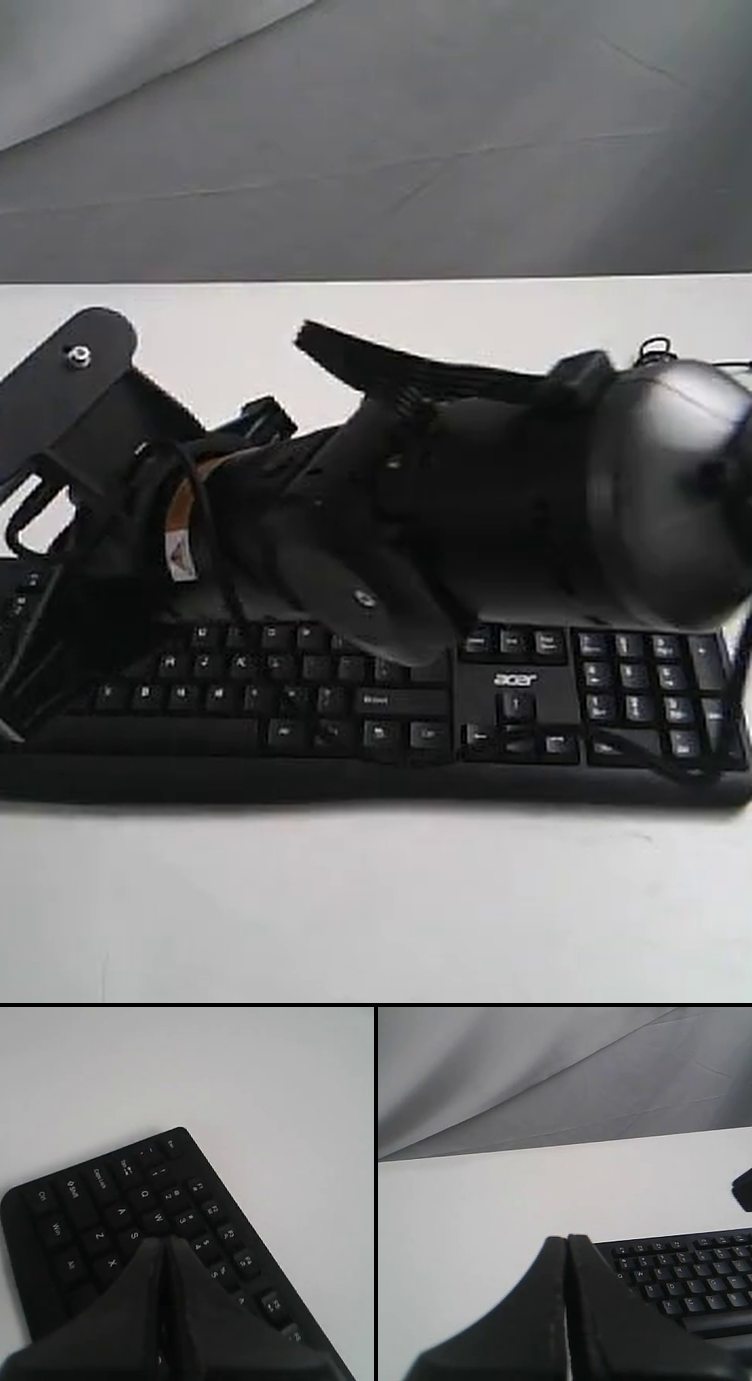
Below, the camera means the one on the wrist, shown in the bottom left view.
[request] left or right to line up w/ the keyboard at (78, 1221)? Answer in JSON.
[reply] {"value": "left"}
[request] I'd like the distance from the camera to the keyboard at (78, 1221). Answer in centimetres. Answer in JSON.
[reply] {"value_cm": 23.4}
